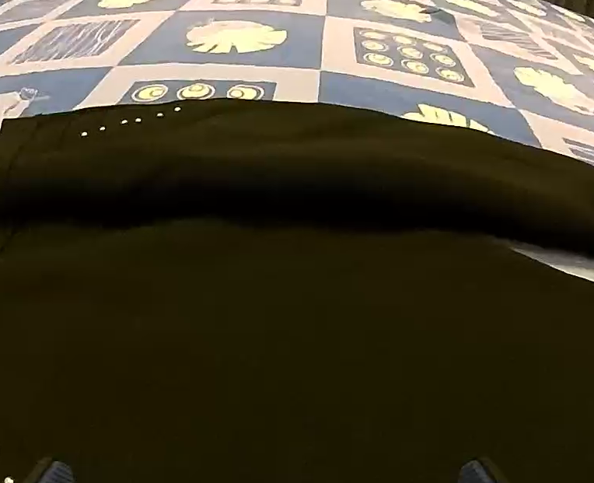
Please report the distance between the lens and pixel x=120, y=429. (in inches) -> 6.9 in.
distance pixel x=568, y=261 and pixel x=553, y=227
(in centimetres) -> 2.6 cm.
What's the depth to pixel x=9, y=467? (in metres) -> 0.154 m.
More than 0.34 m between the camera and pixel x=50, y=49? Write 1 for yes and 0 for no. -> 1
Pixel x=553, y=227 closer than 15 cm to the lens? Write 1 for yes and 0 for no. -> 0
